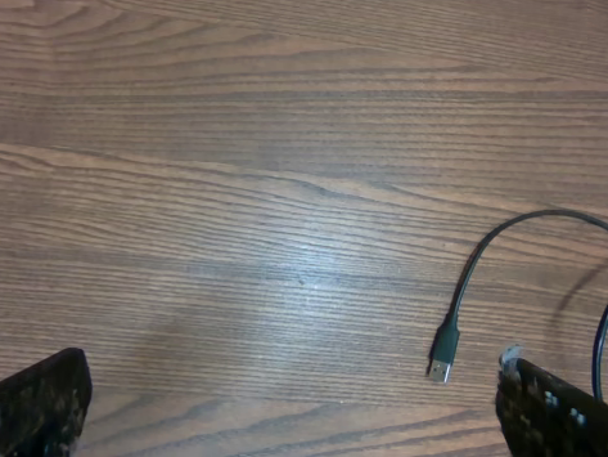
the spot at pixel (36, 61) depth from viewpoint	309 millimetres
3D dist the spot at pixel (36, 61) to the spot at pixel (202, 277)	206 millimetres
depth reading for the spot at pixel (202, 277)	291 millimetres
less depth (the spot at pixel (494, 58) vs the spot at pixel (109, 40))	the spot at pixel (109, 40)
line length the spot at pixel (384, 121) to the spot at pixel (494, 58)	125 millimetres
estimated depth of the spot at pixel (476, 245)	327 millimetres
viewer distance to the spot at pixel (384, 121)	340 millimetres
